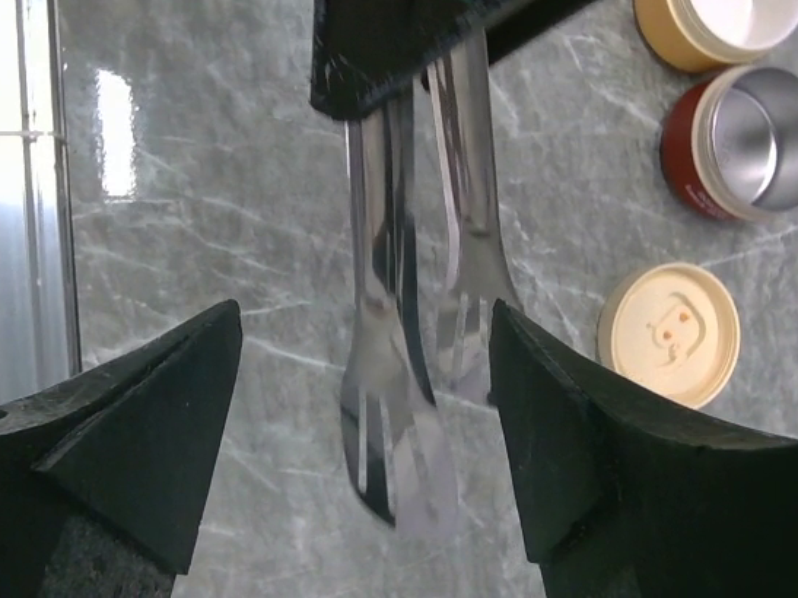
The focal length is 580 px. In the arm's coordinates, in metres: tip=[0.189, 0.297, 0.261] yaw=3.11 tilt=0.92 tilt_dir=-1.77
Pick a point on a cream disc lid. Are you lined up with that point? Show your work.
Cream disc lid: at (668, 324)
Where the gripper would land if it went straight down: (299, 281)
Error right in the image ≈ 0.291 m
Error up in the image ≈ -0.036 m
Image right, in the arm's axes = (cos(yaw), sin(yaw)) = (cos(3.11), sin(3.11)) = (-1.000, 0.032)
Image up, in the arm's axes = (-sin(yaw), cos(yaw)) = (-0.032, -1.000)
Move = error right × image right + error up × image up = 0.291 × (-1.000, 0.032) + (-0.036) × (-0.032, -1.000) = (-0.290, 0.045) m
Goal = tip + move = (0.189, 0.297) + (-0.290, 0.045) = (-0.101, 0.342) m
Length of the move = √((-0.290)² + 0.045²) = 0.293 m
Lined up (within 0.02 m)? 0.293 ≥ 0.02, so no
